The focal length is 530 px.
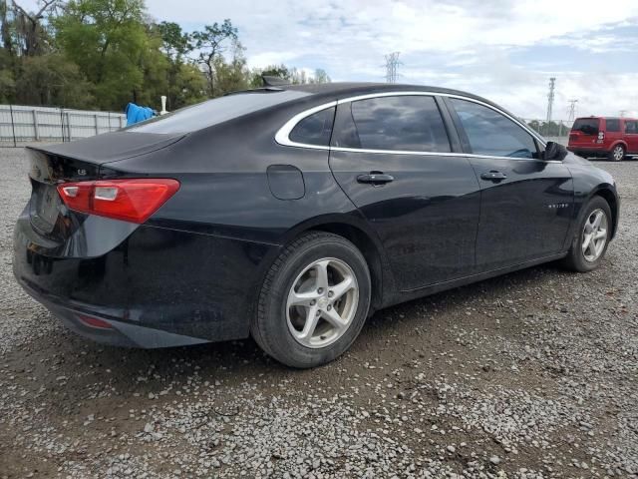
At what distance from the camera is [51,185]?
8.65 ft

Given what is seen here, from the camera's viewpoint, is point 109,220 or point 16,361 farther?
point 16,361

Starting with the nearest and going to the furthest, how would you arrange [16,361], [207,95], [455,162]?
[16,361] → [455,162] → [207,95]

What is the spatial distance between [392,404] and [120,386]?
1.39 m

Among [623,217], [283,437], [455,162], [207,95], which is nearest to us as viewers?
[283,437]

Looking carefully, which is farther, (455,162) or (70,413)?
(455,162)

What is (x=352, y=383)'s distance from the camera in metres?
2.81

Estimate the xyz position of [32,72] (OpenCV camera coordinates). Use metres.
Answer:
(-25.65, -14.94, 47.53)

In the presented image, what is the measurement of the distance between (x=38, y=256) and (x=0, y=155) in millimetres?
19984

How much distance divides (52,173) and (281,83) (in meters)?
1.87

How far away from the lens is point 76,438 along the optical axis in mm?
2316

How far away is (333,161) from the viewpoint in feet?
9.63

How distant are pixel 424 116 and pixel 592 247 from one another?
95.5 inches

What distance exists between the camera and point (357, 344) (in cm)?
329

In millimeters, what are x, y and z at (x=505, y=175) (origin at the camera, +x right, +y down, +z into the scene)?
(1345, -463, 3822)

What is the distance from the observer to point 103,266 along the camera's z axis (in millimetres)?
2377

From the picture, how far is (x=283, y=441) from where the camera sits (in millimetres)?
2324

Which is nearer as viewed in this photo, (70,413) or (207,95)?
(70,413)

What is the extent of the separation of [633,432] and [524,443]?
0.54m

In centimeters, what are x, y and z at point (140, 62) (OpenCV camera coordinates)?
(-1991, -1969, 5909)

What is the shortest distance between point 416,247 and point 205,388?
1494mm

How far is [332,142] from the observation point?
3000mm

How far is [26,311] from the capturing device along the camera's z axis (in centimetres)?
366
